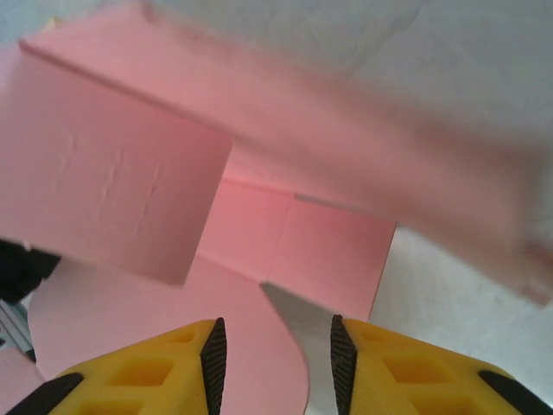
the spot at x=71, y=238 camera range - 0.065 m
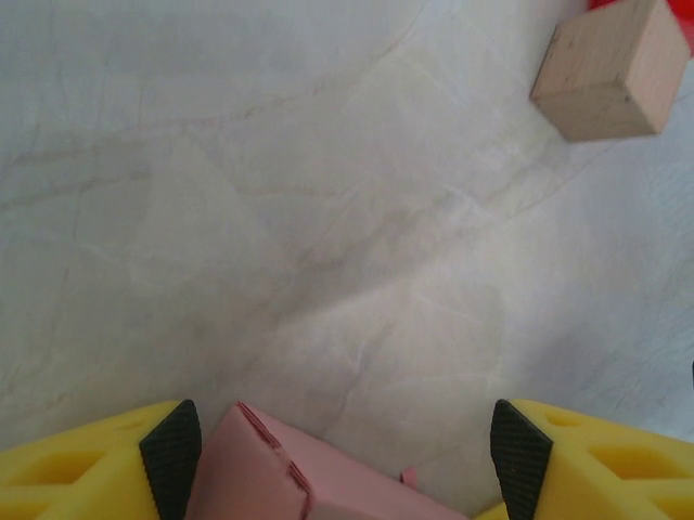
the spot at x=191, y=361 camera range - 0.094 m
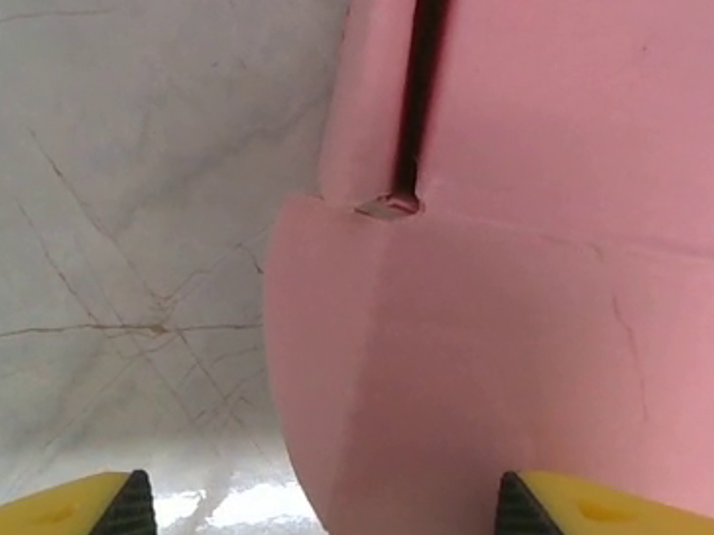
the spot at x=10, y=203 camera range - 0.119 m
